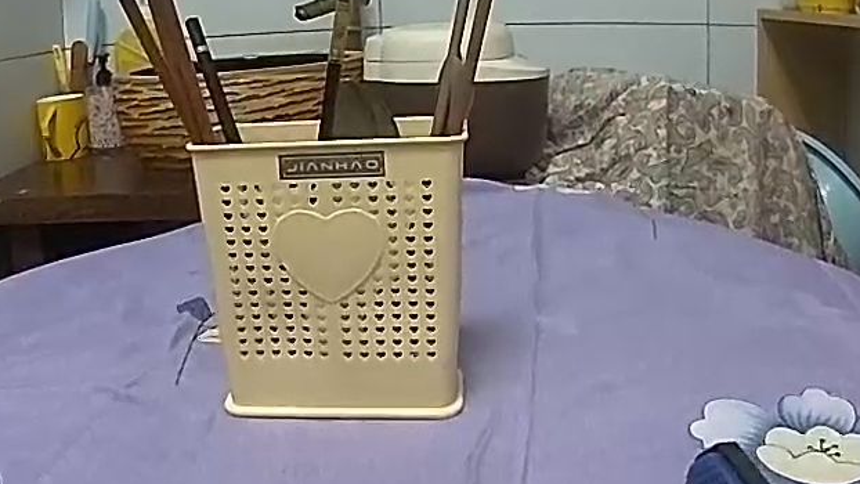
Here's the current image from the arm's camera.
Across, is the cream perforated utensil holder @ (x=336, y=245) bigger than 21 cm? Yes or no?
no

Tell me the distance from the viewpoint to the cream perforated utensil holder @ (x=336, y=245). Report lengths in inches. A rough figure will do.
17

